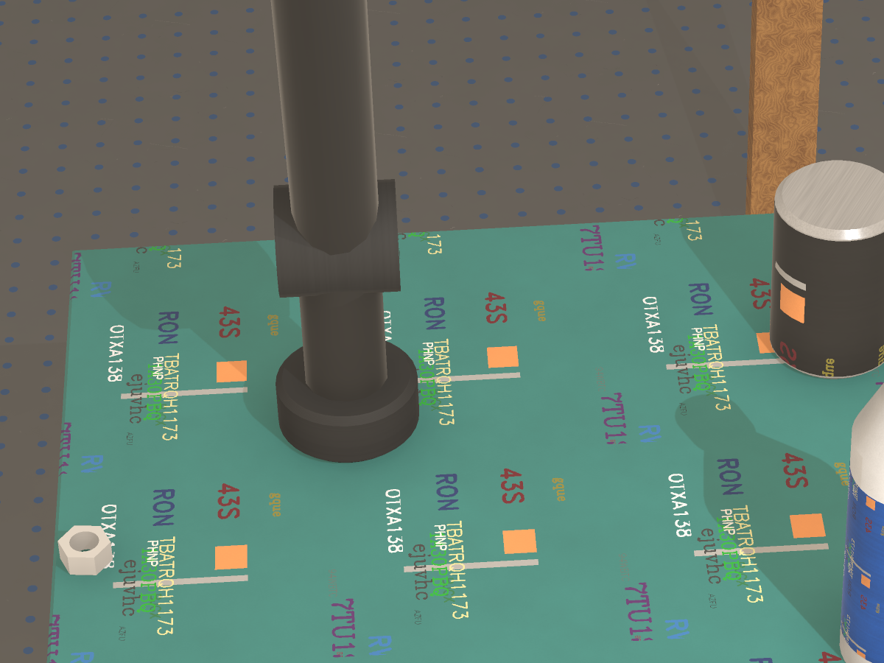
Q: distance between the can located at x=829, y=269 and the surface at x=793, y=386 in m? My estimate is 0.09 m.
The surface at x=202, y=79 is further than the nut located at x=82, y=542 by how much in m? Depth difference is 1.71 m.
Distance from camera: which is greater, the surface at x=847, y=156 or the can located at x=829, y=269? The surface at x=847, y=156 is more distant.
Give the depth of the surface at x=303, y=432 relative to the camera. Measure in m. 1.95 m or so.
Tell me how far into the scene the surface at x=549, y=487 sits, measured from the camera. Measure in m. About 1.94 m from the camera.
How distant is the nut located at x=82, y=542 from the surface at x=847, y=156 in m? Somewhere around 1.71 m.
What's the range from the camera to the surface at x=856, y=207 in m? About 1.95 m from the camera.
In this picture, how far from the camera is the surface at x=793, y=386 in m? 2.00 m, roughly.
